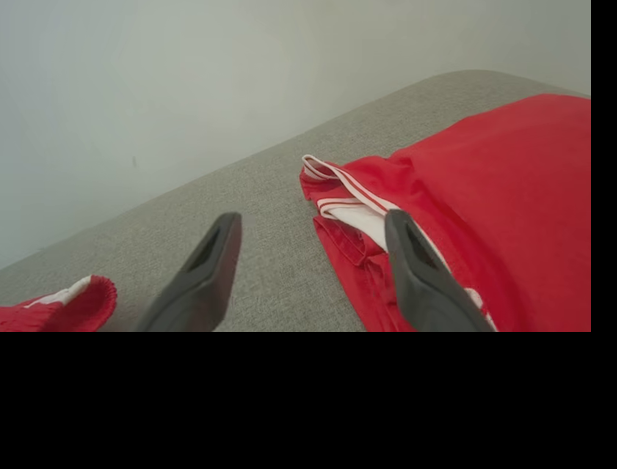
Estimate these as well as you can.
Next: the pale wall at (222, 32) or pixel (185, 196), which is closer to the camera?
pixel (185, 196)
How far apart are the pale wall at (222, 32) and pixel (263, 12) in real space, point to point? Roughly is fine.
5 cm
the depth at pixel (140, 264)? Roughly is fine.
24 cm
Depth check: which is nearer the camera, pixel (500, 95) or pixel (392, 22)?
pixel (500, 95)
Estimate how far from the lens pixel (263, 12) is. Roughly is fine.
42 cm
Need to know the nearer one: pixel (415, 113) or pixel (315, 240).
pixel (315, 240)
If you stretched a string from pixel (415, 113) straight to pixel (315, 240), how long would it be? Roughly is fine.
17 cm
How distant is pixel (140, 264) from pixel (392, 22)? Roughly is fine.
37 cm
